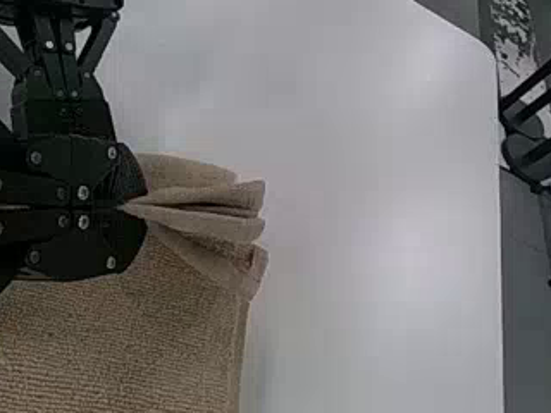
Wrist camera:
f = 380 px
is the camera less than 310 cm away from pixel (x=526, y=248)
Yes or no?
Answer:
yes
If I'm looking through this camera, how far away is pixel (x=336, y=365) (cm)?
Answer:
27.7 cm
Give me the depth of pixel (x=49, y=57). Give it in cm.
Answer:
21.7 cm
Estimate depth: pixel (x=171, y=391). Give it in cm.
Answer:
22.4 cm
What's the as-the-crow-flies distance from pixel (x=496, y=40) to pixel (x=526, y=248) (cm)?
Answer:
159.5 cm
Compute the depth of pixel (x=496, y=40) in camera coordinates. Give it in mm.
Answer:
2492 mm
